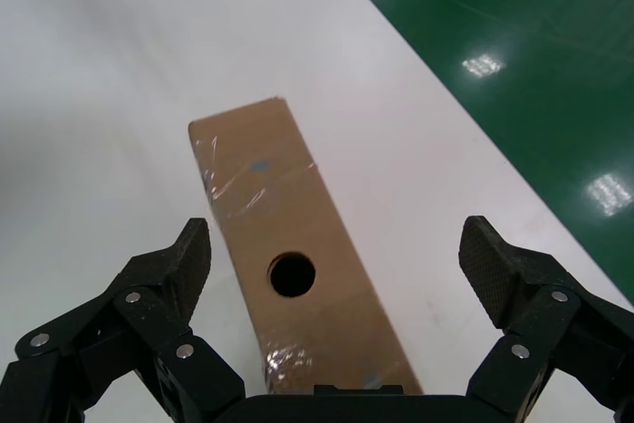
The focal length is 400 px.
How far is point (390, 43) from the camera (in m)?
0.503
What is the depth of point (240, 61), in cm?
48.2
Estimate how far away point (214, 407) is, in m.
0.068
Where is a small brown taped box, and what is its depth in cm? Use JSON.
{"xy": [330, 345], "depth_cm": 13.9}
